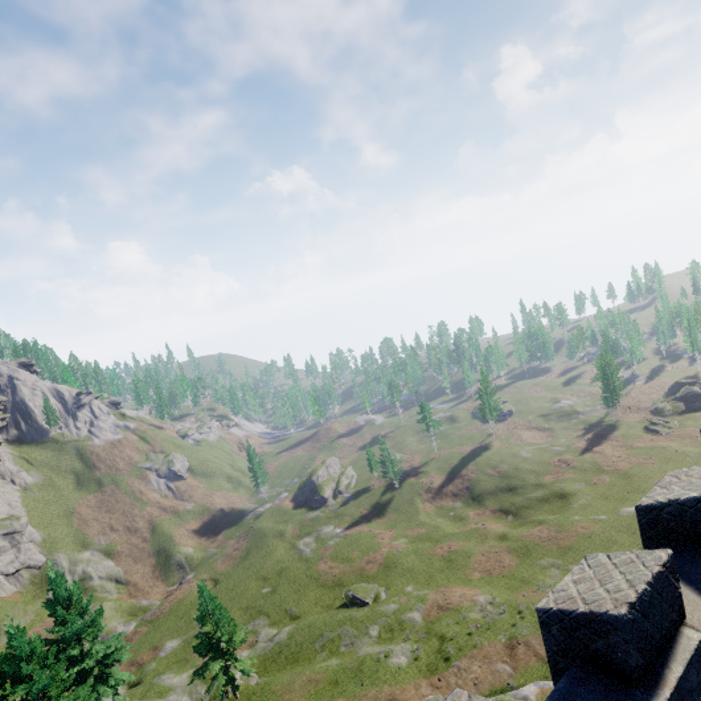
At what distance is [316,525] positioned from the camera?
2876 inches

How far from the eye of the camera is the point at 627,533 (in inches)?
1839

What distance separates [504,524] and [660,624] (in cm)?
6331

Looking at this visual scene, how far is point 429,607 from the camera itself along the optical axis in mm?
41865

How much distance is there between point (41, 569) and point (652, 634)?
3375 inches

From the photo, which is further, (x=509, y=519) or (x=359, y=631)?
(x=509, y=519)

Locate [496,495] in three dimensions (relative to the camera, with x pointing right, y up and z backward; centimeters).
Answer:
(2458, -2417, -6885)

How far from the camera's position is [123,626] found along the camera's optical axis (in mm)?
59633

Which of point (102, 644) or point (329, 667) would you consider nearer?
point (102, 644)

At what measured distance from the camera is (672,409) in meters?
74.6

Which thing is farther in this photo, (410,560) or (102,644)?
(410,560)

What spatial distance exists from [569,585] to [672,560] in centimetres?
129

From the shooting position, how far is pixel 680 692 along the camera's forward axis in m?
4.40

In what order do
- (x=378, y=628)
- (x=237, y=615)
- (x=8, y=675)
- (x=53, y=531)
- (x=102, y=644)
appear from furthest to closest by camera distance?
(x=53, y=531)
(x=237, y=615)
(x=378, y=628)
(x=102, y=644)
(x=8, y=675)

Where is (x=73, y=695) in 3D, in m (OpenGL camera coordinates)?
(-18.21, -22.89, -29.34)

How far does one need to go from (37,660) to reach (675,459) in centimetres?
7547

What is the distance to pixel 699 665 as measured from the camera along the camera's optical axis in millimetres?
4673

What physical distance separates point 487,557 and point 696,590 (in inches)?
2044

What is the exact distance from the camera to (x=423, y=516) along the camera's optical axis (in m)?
69.2

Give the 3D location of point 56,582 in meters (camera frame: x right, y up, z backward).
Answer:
(-21.70, -17.32, -33.01)

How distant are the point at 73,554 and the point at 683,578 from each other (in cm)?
8678

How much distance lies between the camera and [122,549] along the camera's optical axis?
243 feet

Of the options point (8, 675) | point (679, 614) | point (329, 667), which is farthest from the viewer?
point (329, 667)
